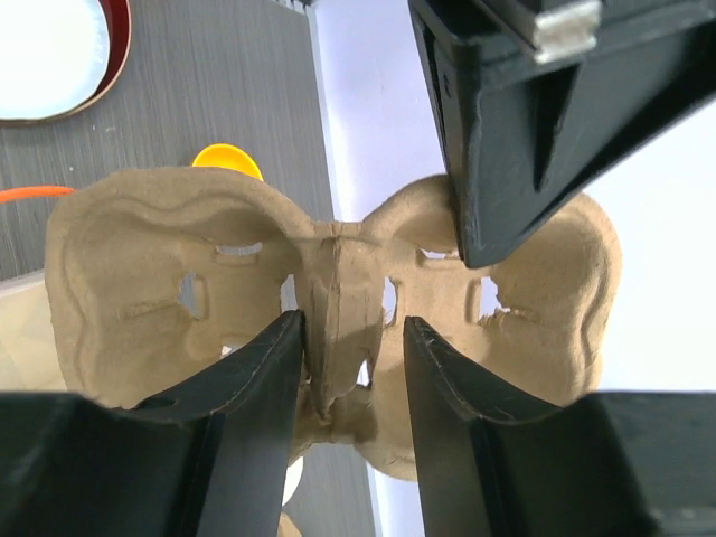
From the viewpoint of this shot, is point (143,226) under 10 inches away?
Yes.
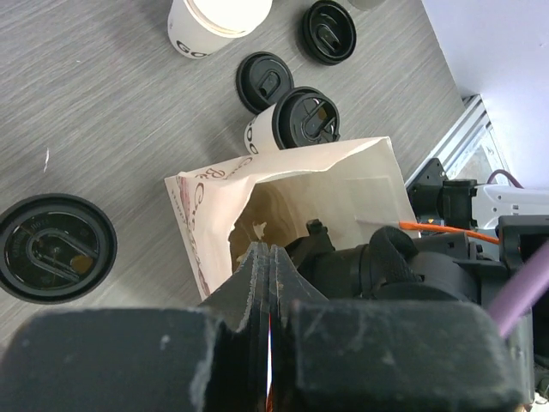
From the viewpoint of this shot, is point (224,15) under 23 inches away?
Yes.
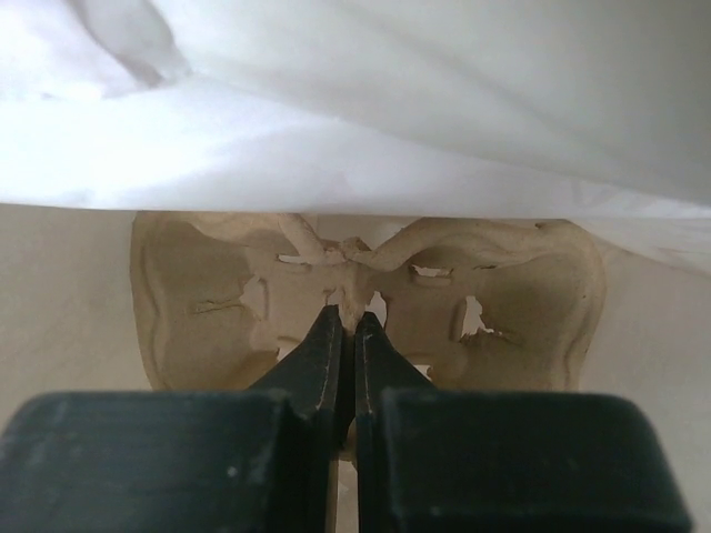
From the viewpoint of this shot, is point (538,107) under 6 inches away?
No.
